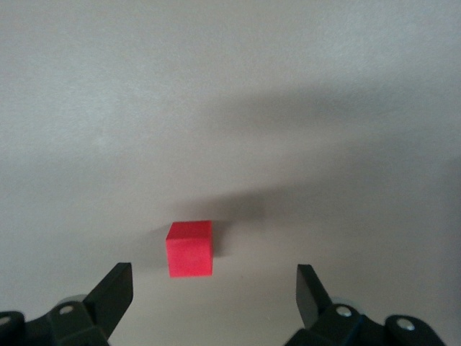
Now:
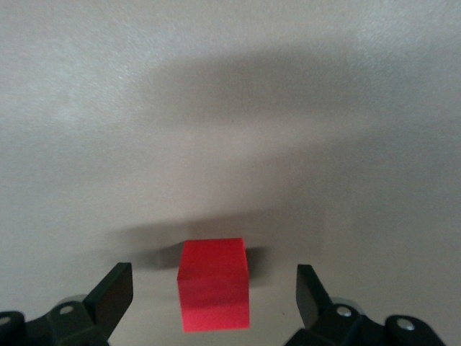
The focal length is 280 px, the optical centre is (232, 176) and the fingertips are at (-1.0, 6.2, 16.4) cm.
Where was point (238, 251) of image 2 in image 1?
[207, 226]
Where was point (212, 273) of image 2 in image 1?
[190, 236]
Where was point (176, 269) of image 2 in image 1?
[165, 236]
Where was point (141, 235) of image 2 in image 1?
[137, 221]
